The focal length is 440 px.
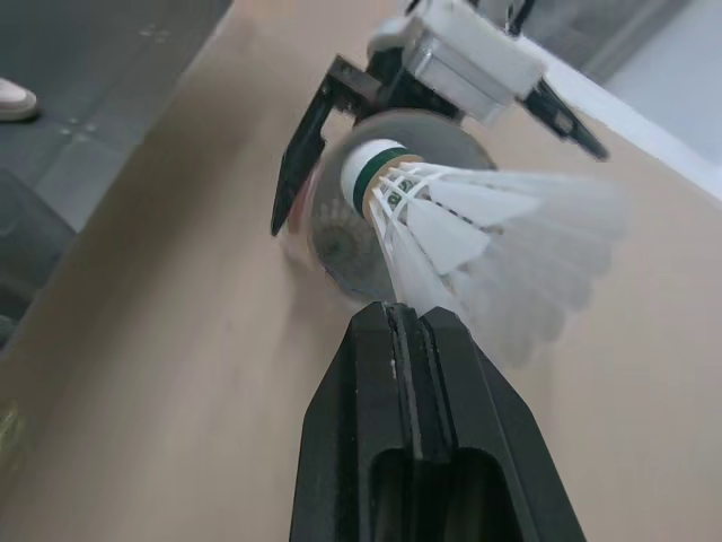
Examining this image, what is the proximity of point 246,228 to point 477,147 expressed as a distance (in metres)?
0.147

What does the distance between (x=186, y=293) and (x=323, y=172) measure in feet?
0.355

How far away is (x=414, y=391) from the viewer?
0.208 ft

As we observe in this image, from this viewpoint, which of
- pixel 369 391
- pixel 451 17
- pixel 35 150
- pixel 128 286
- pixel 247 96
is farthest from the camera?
pixel 35 150

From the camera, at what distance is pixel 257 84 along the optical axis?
311 millimetres

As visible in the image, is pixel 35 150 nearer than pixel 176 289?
No

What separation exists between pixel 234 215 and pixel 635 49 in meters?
1.075

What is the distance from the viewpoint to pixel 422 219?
0.112 m

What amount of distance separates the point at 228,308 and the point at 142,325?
4.0 cm

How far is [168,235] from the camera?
23.0 cm

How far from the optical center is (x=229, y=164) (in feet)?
0.879

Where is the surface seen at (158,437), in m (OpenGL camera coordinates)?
(-0.085, -0.069, -0.187)

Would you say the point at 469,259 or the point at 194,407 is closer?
the point at 469,259

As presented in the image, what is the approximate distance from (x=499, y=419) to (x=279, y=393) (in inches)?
6.78

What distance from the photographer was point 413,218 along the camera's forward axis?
0.373 feet

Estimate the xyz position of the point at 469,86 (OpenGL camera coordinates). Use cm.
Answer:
(4.1, 7.0, -16.4)

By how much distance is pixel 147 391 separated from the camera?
19.3 cm

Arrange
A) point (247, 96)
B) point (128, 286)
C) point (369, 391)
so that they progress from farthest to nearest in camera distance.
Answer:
1. point (247, 96)
2. point (128, 286)
3. point (369, 391)

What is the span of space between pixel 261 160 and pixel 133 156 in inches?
2.87

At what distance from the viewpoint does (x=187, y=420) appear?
0.195 m

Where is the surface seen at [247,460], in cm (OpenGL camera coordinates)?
(-5.0, -8.4, -19.9)

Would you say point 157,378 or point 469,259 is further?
point 157,378

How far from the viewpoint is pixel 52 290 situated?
0.194 metres
